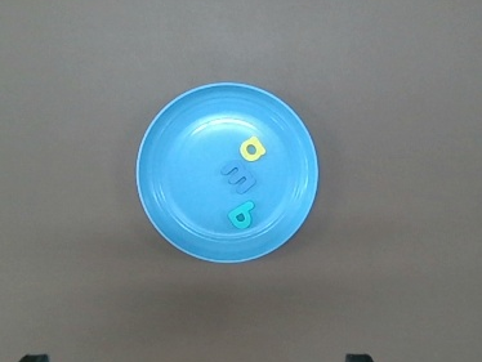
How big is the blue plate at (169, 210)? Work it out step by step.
Physical size ≈ 19.9 cm
Opposite edges: (135, 173), (318, 173)
Size in the image = 318 − 135 = 183 px
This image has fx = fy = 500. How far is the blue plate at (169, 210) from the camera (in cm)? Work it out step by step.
Distance from the camera = focal length × physical size ÷ size in the image = 500 × 19.9 ÷ 183 = 54.4 cm
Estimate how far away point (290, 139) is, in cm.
55.1
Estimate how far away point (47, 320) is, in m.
0.587
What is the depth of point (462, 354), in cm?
59.1
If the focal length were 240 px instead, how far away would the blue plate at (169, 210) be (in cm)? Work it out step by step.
Distance from the camera = focal length × physical size ÷ size in the image = 240 × 19.9 ÷ 183 = 26.1 cm
